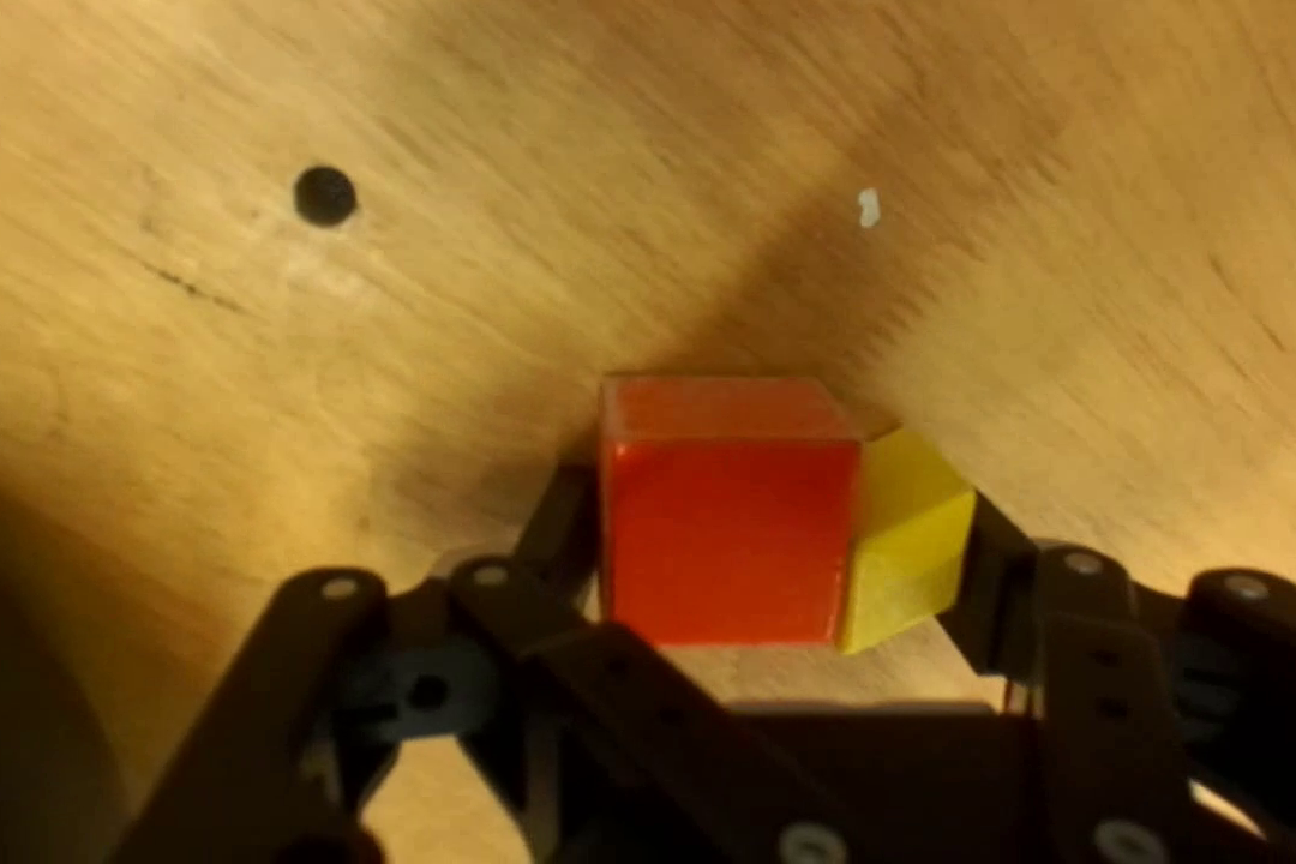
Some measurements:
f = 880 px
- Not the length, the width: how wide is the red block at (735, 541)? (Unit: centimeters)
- about 3.7 centimeters
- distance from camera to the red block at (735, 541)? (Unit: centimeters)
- about 13.3 centimeters
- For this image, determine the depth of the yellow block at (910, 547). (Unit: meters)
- about 0.137 meters
